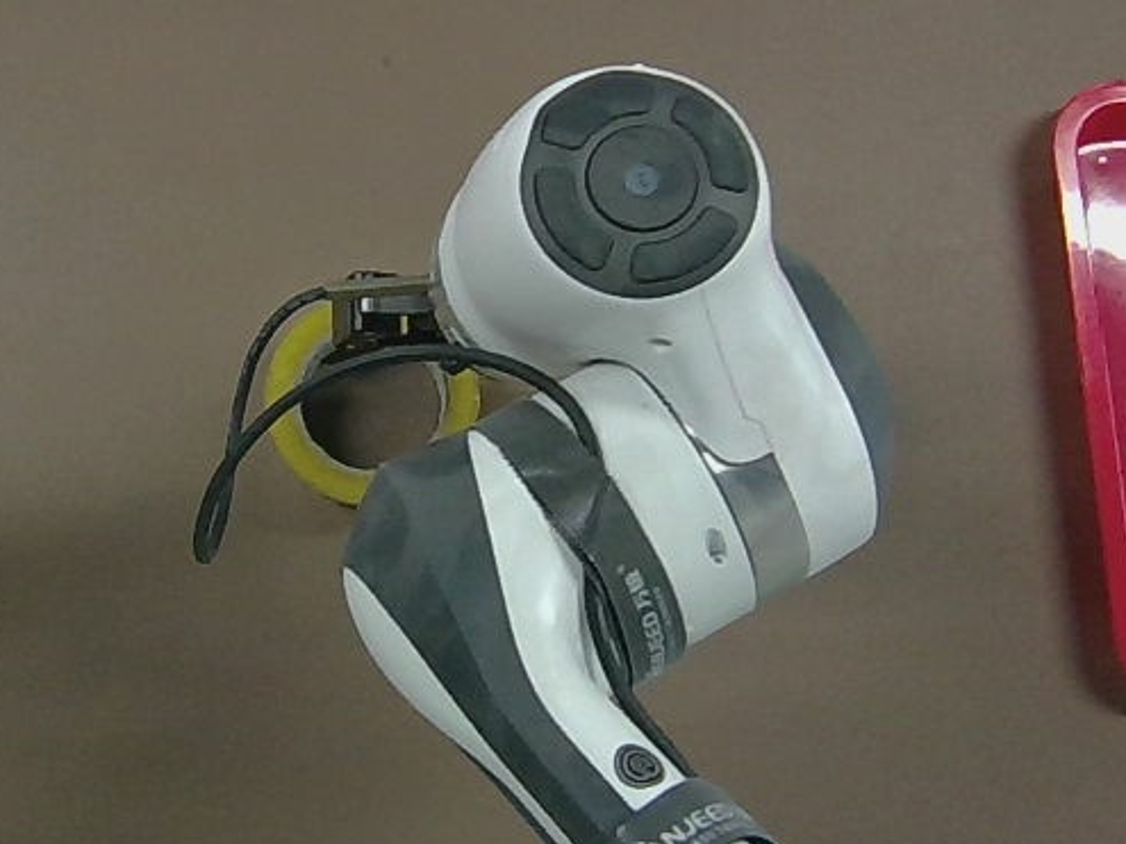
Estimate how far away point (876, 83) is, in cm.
87.8
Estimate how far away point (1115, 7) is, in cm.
88.1
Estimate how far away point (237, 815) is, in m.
0.837
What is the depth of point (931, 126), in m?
0.875
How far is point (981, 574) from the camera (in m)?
0.845
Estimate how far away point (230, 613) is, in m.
0.843
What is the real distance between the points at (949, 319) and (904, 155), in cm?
9.6
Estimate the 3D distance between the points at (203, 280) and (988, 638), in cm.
47.0
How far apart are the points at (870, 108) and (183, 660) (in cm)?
49.0
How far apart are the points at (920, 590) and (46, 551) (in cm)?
47.5
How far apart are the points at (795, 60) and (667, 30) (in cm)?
7.3
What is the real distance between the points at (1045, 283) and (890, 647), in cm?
21.7
